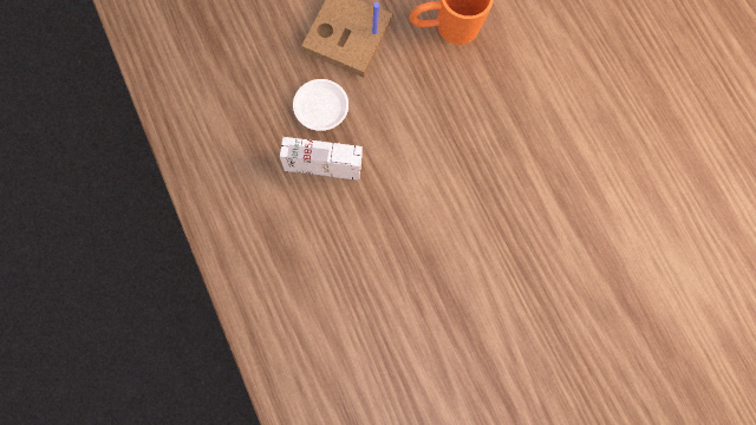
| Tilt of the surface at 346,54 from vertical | 90° |
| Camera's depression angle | 76° |
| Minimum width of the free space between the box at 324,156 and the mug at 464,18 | 7.9 in |
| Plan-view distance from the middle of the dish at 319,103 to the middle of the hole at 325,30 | 4.3 in |
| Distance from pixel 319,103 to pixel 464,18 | 8.8 in |
